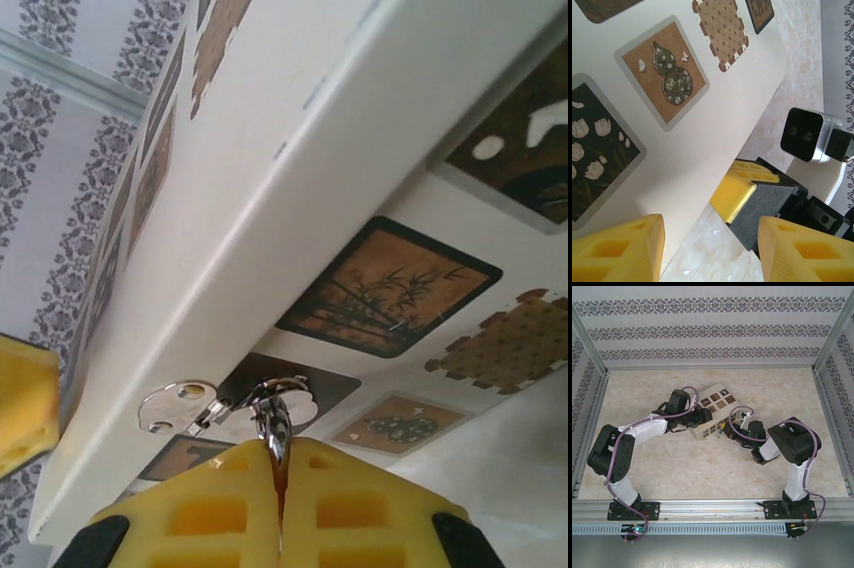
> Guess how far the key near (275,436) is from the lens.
about 3.5 inches
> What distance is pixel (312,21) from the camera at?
about 2.2 inches
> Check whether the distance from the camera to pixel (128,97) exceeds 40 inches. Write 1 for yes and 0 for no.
0
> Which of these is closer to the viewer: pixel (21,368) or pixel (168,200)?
pixel (168,200)
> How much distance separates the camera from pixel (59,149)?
about 27.8 inches
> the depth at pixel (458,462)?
about 4.6 inches
